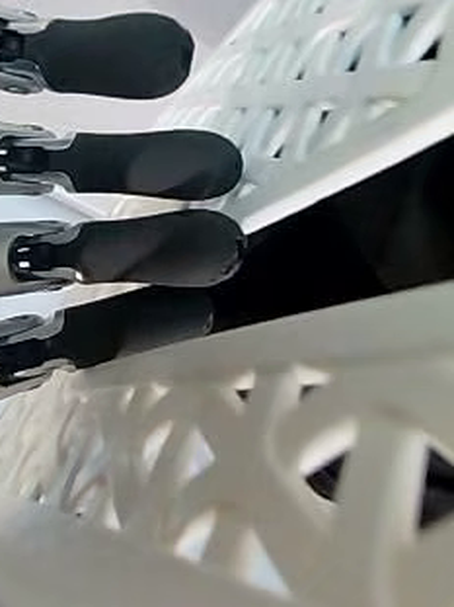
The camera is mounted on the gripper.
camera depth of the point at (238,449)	0.076 metres
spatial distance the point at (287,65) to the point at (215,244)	0.042 metres
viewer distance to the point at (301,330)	0.077 metres
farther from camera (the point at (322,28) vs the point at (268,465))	the point at (322,28)
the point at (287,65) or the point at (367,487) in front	the point at (367,487)
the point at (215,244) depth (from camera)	0.106 metres
